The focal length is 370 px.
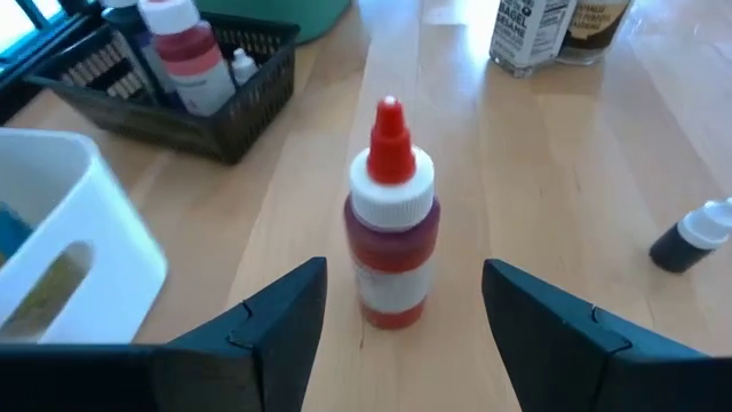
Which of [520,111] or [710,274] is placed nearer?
[710,274]

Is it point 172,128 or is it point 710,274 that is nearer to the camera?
point 710,274

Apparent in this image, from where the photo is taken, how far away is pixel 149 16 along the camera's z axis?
202mm

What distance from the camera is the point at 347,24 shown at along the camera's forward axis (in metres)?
0.377

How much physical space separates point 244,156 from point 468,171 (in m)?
0.157

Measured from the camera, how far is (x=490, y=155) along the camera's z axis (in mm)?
254

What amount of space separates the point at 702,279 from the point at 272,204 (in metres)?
0.242

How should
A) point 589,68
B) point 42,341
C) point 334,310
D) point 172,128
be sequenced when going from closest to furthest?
point 42,341 → point 334,310 → point 172,128 → point 589,68

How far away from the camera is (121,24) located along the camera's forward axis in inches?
9.29

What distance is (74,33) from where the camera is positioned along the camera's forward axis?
36.5cm

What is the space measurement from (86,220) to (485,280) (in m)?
0.151

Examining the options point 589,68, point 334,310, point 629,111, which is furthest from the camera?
point 589,68

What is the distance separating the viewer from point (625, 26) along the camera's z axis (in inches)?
13.82

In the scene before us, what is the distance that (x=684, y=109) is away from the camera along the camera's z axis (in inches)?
10.74

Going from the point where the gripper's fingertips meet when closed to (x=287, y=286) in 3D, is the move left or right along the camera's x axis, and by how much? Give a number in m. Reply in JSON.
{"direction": "left", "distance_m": 0.029}

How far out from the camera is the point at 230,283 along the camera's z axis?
0.664 feet

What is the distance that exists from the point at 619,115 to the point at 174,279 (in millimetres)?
321

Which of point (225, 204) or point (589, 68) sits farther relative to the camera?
point (589, 68)

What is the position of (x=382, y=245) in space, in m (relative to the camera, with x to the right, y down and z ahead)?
(0.004, 0.012, 0.123)

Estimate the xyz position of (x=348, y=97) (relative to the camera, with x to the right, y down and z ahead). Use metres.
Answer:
(-0.017, -0.091, 0.301)

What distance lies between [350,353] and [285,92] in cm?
20.0

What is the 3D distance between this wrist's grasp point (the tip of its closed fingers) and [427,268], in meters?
0.042

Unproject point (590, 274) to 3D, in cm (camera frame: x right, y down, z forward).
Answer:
(11.8, 3.4, 19.5)

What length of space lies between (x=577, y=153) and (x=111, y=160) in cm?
33.0

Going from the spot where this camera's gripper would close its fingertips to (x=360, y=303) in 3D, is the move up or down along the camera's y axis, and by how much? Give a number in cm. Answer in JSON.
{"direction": "down", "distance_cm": 2.7}

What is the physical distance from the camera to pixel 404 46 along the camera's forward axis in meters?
0.347

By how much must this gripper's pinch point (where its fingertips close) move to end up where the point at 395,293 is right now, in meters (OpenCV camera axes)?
(0.000, 0.015, 0.041)
